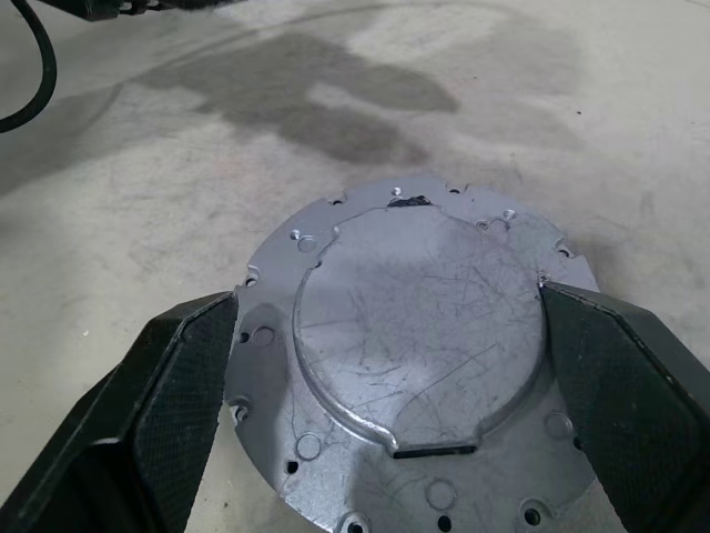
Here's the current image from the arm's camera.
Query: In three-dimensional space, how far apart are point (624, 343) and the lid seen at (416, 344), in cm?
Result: ~4 centimetres.
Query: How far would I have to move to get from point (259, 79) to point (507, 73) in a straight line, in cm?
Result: ~13 centimetres.
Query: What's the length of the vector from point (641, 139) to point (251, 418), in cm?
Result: ~20 centimetres.
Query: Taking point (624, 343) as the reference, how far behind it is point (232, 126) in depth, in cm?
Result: ~15 centimetres.
